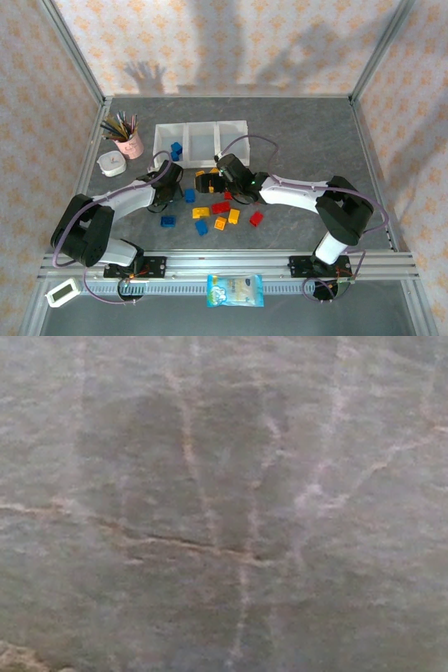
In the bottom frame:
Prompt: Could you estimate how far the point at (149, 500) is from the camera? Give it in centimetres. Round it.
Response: roughly 9 centimetres

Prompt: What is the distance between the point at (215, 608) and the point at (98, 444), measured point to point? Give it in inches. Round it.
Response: roughly 1 inch

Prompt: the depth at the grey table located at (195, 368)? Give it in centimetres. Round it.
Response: roughly 9 centimetres

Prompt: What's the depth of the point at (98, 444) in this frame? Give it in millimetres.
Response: roughly 91 millimetres

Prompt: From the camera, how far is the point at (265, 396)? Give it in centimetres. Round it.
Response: roughly 9 centimetres

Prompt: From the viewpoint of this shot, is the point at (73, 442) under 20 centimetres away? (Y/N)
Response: Y

